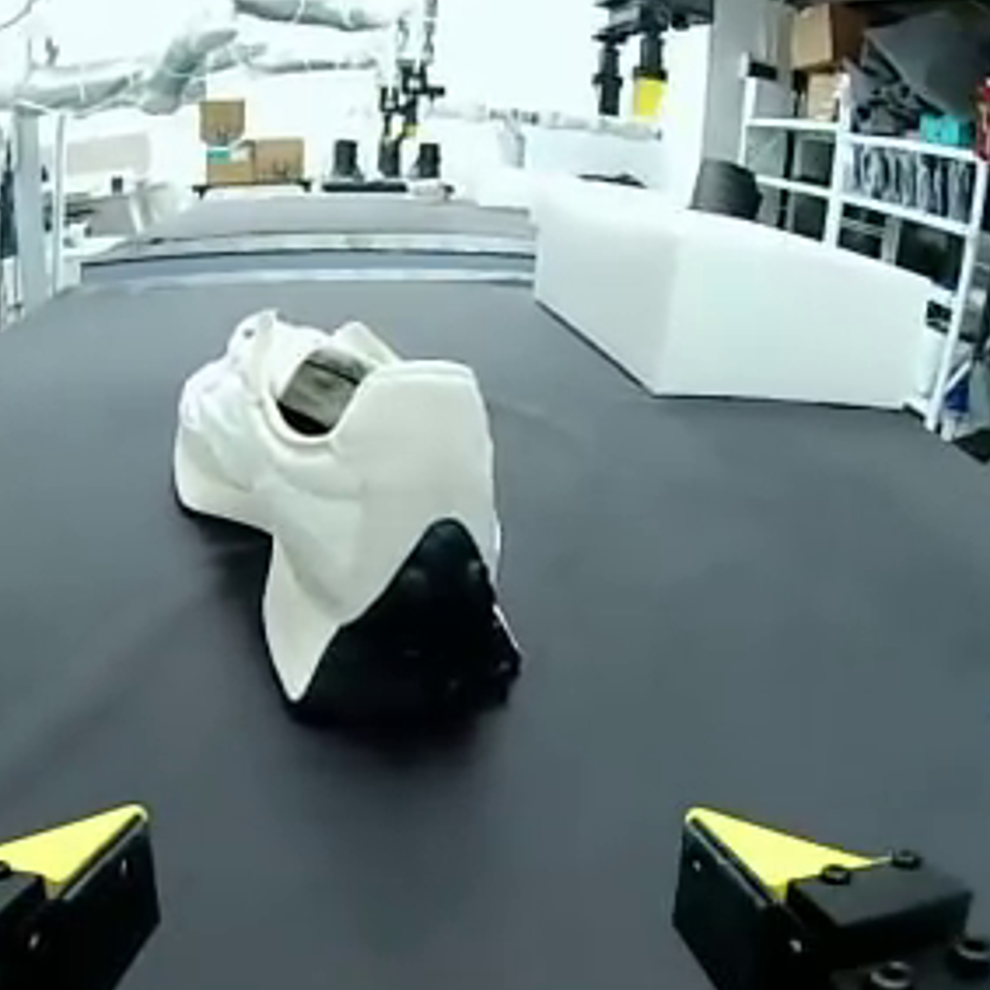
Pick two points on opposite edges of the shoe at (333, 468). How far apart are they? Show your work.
Real size ~ 15.1 cm
Edge pixels: (316, 330), (365, 722)
Apparent size = sqrt((365 - 316)**2 + (722 - 330)**2) = 395 px
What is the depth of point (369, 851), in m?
0.209
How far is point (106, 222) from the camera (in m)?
3.781
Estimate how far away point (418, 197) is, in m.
2.416
